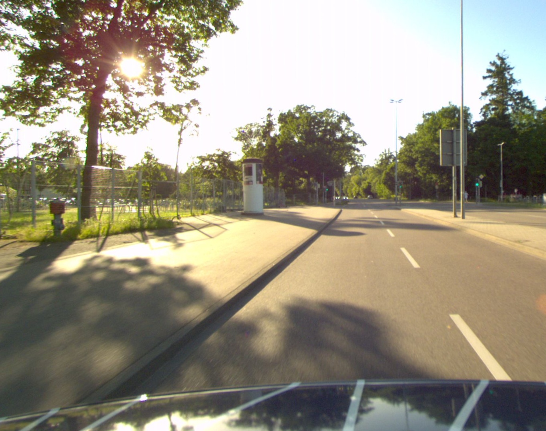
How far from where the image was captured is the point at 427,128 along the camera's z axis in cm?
6553

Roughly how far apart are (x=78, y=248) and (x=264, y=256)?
5.52 m

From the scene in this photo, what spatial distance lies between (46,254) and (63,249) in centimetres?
76

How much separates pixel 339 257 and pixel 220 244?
425cm

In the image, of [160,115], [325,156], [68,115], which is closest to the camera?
[68,115]

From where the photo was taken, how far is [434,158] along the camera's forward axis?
61199 mm

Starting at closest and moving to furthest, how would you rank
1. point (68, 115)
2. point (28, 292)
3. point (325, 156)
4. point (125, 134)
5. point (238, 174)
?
point (28, 292) → point (68, 115) → point (125, 134) → point (325, 156) → point (238, 174)

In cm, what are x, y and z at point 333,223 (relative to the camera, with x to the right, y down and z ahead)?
(393, 49, 2234)

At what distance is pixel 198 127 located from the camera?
8127 cm

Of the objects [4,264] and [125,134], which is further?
[125,134]

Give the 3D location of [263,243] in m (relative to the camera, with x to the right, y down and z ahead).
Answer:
(-0.13, 0.92, 12.63)

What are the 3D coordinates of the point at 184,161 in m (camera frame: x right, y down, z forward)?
(-8.48, -5.72, 41.48)

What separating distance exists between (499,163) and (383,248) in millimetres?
53670

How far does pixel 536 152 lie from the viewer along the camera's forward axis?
1933 inches

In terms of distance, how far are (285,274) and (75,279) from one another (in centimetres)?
385

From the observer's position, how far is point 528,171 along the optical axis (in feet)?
173

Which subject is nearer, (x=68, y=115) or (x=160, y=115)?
(x=68, y=115)

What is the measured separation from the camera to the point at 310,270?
8.43 m

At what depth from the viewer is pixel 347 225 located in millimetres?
20064

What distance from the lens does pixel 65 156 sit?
3287 inches

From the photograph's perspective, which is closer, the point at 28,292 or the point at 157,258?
the point at 28,292

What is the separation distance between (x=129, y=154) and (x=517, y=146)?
75454mm

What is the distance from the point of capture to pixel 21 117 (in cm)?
2127
